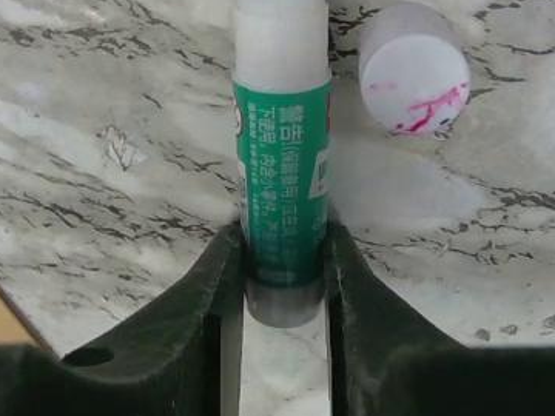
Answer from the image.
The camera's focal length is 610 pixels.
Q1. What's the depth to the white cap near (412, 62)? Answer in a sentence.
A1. The depth of the white cap near (412, 62) is 10.7 centimeters.

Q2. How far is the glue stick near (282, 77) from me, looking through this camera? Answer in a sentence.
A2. The glue stick near (282, 77) appears at a camera distance of 11.0 centimeters.

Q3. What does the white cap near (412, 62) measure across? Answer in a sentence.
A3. The width across the white cap near (412, 62) works out to 1.9 centimeters.

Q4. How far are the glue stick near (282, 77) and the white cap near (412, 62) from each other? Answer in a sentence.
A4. The Euclidean distance from the glue stick near (282, 77) to the white cap near (412, 62) measures 2.3 centimeters.

